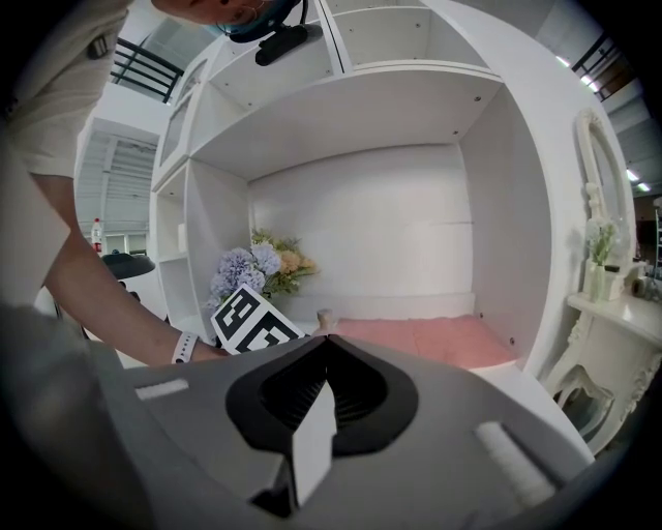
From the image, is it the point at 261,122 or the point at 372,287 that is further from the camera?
the point at 372,287

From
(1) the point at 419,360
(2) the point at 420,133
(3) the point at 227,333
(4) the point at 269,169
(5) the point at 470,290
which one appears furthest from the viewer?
(4) the point at 269,169

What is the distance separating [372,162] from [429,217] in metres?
0.227

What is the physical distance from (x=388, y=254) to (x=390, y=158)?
0.909ft

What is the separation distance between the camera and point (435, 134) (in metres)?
0.297

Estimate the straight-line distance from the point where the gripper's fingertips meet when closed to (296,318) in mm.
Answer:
444

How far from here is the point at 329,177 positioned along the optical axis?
17.48 inches

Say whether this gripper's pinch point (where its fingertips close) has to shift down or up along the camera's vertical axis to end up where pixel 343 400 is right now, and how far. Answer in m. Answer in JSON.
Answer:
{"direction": "down", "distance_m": 0.036}

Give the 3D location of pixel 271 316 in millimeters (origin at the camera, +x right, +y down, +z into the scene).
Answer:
(-61, 57, 153)

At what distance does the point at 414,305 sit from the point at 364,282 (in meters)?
0.159

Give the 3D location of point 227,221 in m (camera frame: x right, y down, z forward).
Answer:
(-0.325, -0.130, 0.433)

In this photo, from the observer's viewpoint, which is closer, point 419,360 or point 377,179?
point 419,360

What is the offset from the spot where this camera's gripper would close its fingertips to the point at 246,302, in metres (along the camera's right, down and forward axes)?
(-0.086, -0.008, 0.052)

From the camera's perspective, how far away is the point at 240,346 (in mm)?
127

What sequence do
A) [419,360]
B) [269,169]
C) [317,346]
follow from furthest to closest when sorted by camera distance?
1. [269,169]
2. [317,346]
3. [419,360]

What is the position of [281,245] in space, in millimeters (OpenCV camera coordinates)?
(-154, -52, 486)

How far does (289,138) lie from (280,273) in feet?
1.199

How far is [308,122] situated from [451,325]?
598mm

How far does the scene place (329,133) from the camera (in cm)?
32.1

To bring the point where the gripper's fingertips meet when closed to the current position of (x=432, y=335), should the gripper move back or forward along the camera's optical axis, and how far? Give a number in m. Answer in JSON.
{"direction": "forward", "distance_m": 0.204}

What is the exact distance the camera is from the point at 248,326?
0.452ft

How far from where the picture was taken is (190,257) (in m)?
0.322

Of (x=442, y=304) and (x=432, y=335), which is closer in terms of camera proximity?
(x=432, y=335)

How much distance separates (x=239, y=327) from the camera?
0.135 metres

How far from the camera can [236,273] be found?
0.258 meters

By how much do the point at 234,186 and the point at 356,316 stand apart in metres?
0.584

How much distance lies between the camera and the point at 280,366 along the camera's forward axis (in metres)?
0.067
